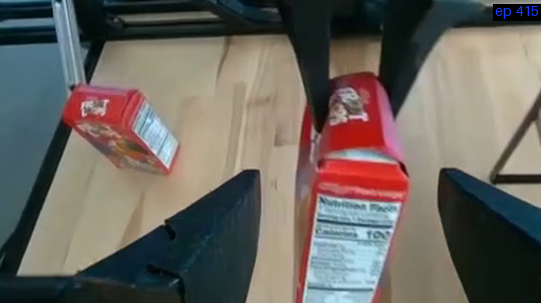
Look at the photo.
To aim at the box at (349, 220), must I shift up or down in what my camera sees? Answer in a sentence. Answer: It has to go down to point at the box at (349, 220).
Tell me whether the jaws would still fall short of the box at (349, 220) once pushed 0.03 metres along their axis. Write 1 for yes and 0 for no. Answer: 1
